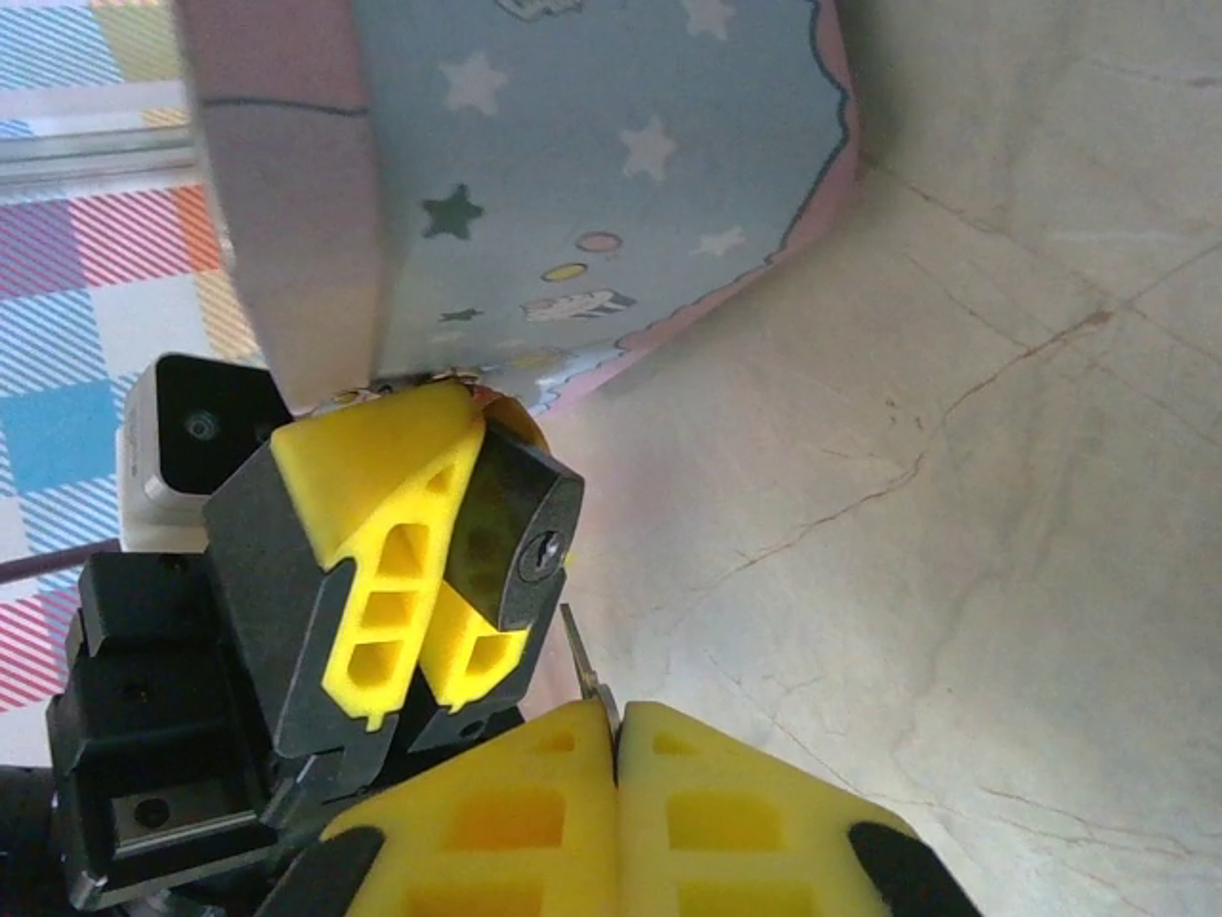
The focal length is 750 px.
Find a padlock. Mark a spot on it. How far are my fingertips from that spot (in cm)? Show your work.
Where the fingertips would meet: pixel (614, 744), depth ≈ 9.3 cm
Padlock: pixel (516, 514), depth ≈ 13.1 cm
Forward = object depth − fingertip depth = 13.1 − 9.3 = 3.8 cm
Right of the fingertips ≈ -1.6 cm
Down from the fingertips ≈ -2.6 cm
Total distance = √(forward² + right² + down²) = √(3.8² + (-1.6)² + (-2.6)²) = 4.9 cm
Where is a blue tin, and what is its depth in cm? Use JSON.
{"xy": [611, 174], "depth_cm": 8.6}
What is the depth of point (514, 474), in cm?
13.4
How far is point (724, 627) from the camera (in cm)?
18.9
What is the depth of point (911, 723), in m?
0.129
